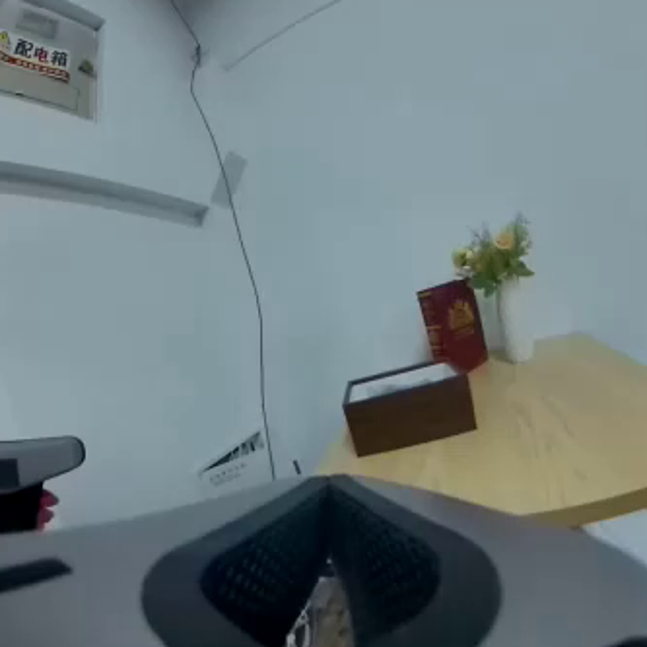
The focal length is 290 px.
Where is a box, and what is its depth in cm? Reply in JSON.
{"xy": [399, 408], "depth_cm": 43.9}
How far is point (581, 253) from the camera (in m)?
0.635
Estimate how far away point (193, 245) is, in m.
0.940
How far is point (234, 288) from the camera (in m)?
1.049
